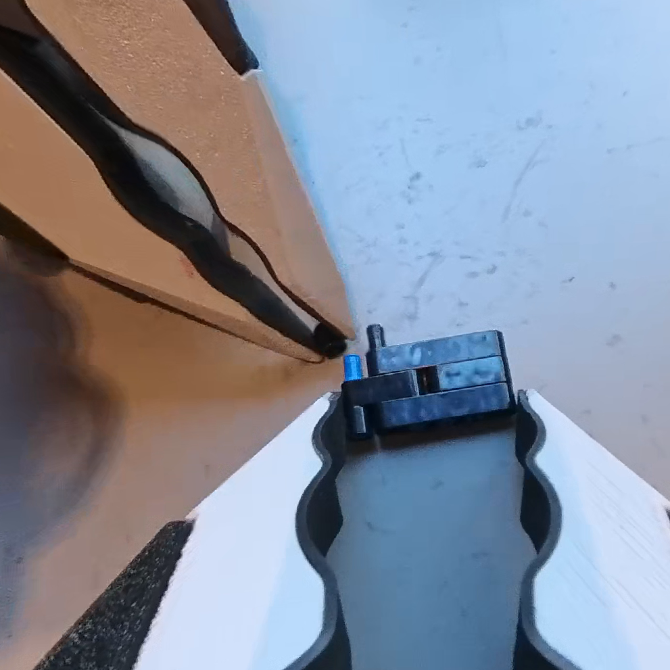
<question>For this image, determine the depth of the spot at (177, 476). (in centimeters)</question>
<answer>16.3 cm</answer>
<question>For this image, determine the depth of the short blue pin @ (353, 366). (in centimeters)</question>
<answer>15.7 cm</answer>
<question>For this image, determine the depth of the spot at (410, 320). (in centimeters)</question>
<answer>16.6 cm</answer>
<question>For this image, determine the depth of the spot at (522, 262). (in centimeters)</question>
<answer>16.6 cm</answer>
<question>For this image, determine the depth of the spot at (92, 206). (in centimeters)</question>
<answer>14.5 cm</answer>
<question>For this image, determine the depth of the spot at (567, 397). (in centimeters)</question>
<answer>14.4 cm</answer>
